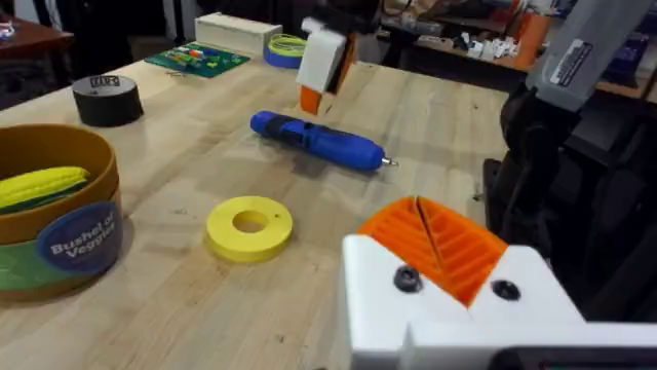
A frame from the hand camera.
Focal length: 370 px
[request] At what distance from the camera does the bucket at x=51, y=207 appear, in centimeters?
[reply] ~25.9 centimeters
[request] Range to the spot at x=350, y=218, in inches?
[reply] ~17.3 inches
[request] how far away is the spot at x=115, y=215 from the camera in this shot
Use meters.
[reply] ~0.323 meters
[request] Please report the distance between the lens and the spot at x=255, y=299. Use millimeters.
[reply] ~332 millimeters
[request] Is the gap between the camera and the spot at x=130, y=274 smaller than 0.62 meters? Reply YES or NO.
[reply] YES
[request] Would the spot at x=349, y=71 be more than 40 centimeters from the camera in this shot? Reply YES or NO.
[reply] YES
